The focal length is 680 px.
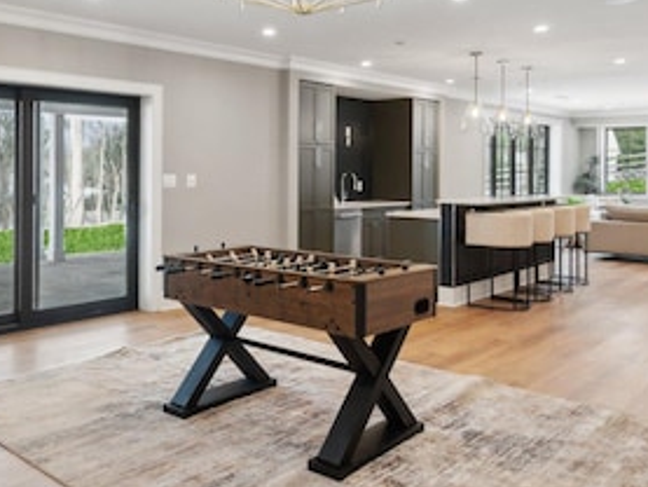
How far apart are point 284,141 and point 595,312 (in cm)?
348

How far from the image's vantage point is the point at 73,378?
4.23 m

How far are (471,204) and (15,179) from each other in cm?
431

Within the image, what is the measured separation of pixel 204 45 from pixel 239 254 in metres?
3.04

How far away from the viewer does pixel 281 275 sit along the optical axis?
3266mm

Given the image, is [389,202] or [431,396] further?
[389,202]

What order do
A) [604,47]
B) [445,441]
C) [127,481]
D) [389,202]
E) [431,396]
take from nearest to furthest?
[127,481]
[445,441]
[431,396]
[604,47]
[389,202]

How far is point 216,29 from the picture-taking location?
5.74 m

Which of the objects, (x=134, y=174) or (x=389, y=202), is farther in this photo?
(x=389, y=202)

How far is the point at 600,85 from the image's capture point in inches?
406

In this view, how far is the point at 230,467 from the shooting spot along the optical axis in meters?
3.15

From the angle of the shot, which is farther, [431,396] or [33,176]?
[33,176]

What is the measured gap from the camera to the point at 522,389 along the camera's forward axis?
14.6ft

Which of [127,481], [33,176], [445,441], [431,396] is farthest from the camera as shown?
[33,176]

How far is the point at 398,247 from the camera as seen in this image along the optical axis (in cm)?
755

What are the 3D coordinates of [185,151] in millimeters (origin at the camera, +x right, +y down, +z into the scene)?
(-1344, -894, 6310)

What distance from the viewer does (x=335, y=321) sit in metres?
3.03

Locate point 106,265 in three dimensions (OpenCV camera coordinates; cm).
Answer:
(-204, 20, 610)

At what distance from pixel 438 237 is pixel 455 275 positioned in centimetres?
40

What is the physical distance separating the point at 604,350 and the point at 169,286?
11.3ft

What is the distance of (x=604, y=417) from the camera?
4.01 m

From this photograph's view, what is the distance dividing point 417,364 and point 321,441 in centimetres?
158

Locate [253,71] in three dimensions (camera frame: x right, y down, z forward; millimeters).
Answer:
(-767, -1840, 6997)
